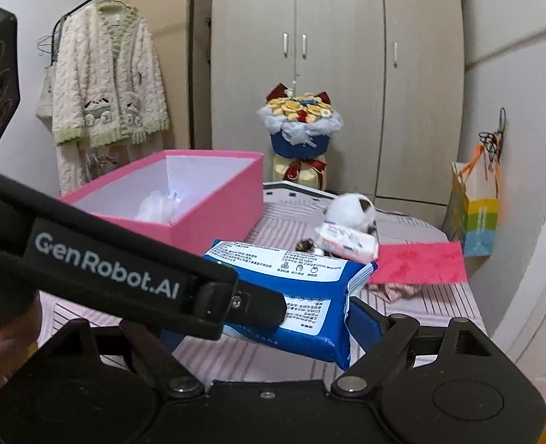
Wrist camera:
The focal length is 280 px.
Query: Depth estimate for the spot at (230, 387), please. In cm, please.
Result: Roughly 5.5 cm
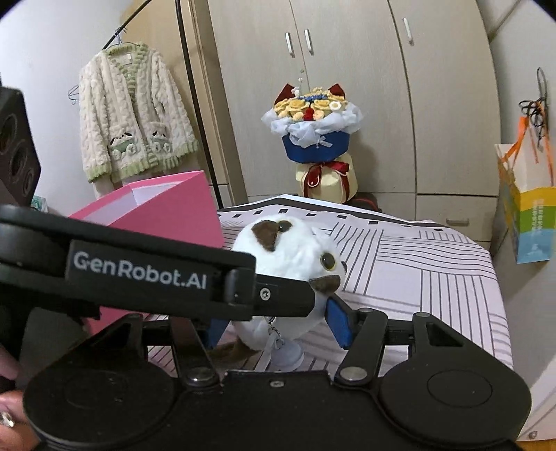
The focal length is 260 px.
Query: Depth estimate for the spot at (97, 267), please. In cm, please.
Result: Roughly 5.1 cm
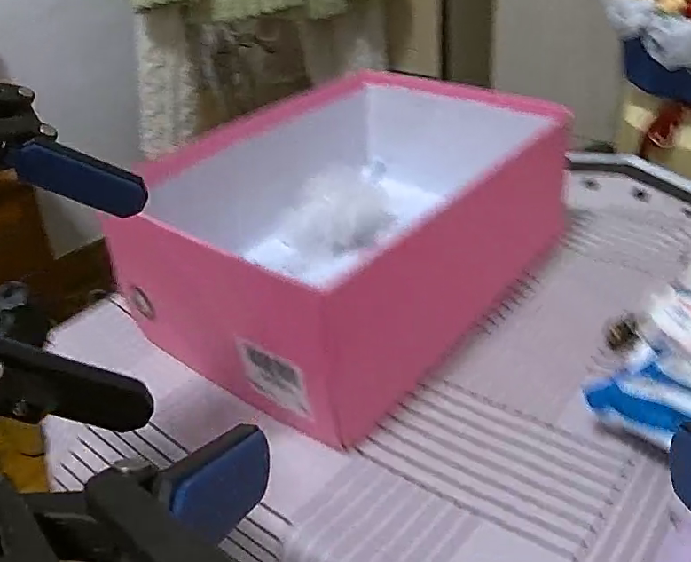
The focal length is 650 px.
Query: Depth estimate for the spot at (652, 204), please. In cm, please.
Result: Roughly 58.3 cm
